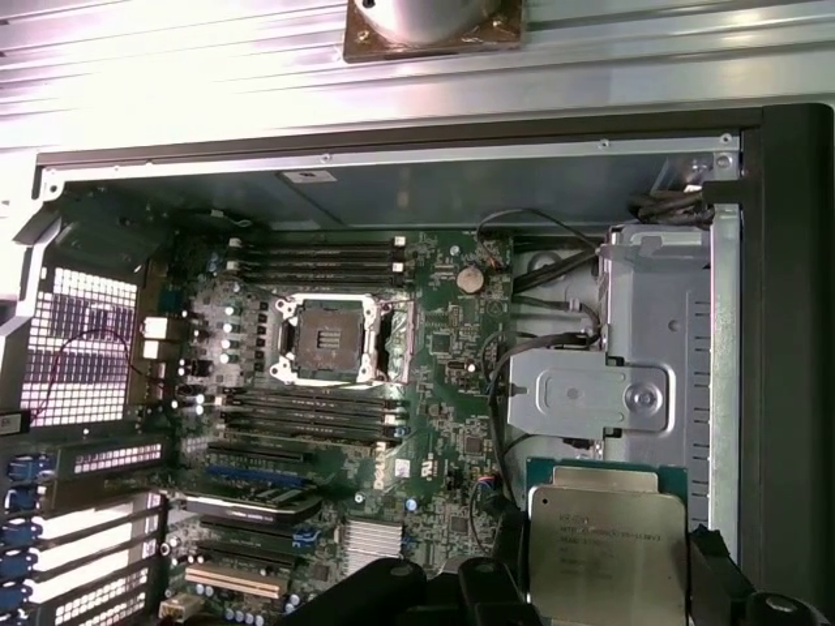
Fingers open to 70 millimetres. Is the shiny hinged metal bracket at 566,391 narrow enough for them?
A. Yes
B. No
A
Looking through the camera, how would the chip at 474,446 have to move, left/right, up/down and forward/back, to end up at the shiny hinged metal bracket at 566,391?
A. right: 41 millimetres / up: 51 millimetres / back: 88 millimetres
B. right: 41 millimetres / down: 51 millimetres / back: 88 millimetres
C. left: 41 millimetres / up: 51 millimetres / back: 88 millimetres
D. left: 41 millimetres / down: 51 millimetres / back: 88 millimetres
A
